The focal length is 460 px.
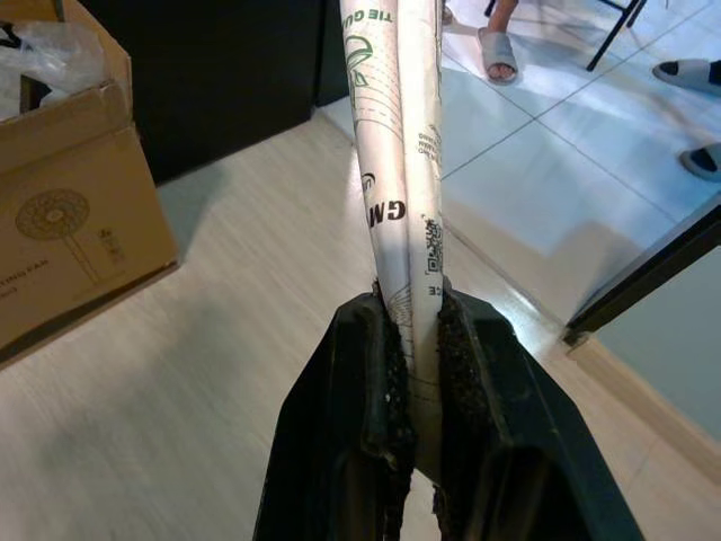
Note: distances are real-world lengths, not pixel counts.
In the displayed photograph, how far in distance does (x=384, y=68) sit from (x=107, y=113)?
53.5cm

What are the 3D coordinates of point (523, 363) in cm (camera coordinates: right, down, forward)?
(2.4, 1.5, 6.8)

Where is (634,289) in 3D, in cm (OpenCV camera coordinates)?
(43.5, 3.8, 72.7)

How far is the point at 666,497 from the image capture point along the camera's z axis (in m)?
0.753

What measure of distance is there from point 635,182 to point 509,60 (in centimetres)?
48.1

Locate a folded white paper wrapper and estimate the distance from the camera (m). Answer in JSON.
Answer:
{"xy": [397, 148], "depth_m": 0.086}

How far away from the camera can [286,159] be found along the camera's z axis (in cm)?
103.2

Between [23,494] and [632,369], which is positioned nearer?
[23,494]

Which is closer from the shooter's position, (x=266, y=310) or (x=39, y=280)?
(x=39, y=280)

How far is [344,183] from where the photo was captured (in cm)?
101.8

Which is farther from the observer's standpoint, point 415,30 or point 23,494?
point 23,494

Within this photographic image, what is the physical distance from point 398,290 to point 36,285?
28.17 inches

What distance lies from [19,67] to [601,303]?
871 millimetres

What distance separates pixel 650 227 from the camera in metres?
1.069

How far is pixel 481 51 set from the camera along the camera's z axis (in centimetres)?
136.9

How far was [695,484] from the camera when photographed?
77.2 centimetres

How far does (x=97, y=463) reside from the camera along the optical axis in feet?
2.149

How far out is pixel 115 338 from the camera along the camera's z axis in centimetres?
76.1
